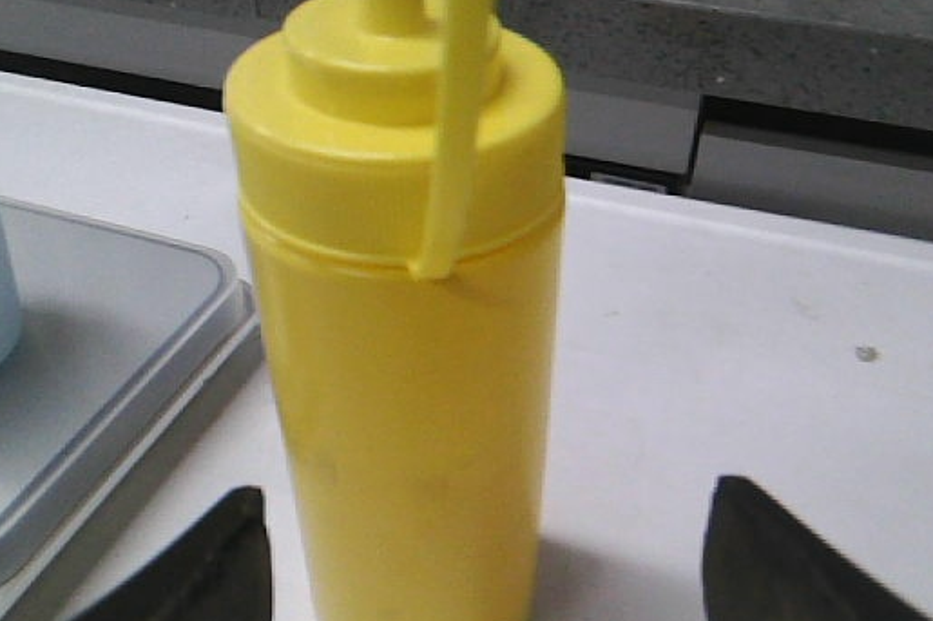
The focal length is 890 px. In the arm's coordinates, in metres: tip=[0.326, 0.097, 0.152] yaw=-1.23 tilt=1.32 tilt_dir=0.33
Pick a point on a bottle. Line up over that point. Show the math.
Bottle: pixel (399, 346)
Where the gripper would land: below the image
Gap right in the image: about -0.019 m
Gap up in the image: about 0.048 m
Image right, in the arm's axes = (cos(yaw), sin(yaw)) = (cos(-1.23), sin(-1.23)) = (0.334, -0.942)
Image up, in the arm's axes = (-sin(yaw), cos(yaw)) = (0.942, 0.334)
Move = gap right * image right + gap up * image up = -0.019 * (0.334, -0.942) + 0.048 * (0.942, 0.334) = (0.039, 0.034) m
Target = tip + move = (0.326, 0.097) + (0.039, 0.034) = (0.365, 0.131) m
Distance to move = sqrt(0.039^2 + 0.034^2) = 0.052 m
Lined up already (within 0.02 m)? 0.052 >= 0.02, so no
